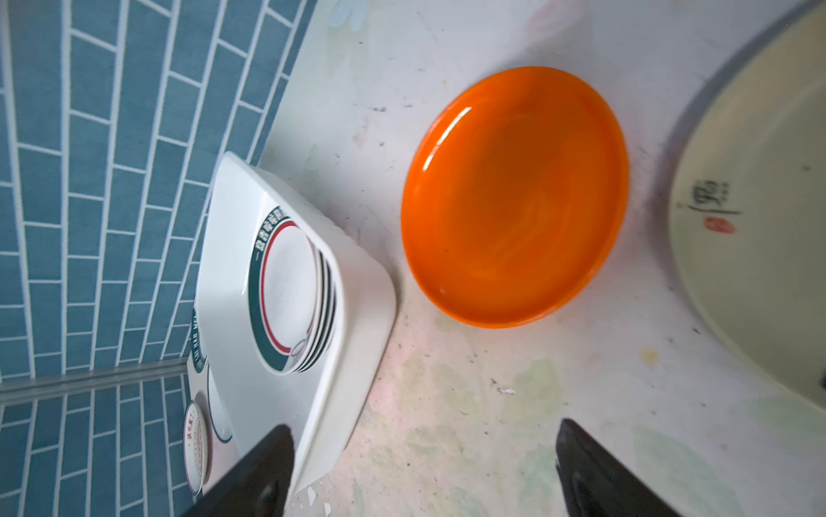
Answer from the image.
The planar move that aligns the end effector with the orange plate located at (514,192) is 64 mm right and 45 mm up.
From the viewpoint of this photo, the plastic bin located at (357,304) is 206 mm away.
The side of the gripper that the plastic bin is on is the left.
